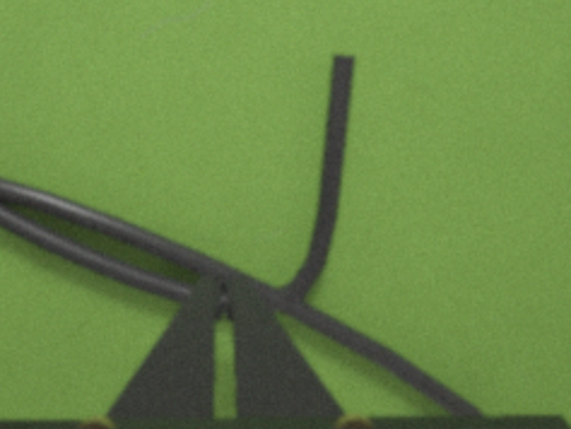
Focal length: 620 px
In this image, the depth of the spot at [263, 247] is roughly nineteen centimetres.
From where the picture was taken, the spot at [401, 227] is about nineteen centimetres away.
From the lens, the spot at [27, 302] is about eighteen centimetres away.
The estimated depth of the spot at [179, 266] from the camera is nineteen centimetres.
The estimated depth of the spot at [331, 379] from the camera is twenty centimetres.
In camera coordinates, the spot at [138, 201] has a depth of eighteen centimetres.
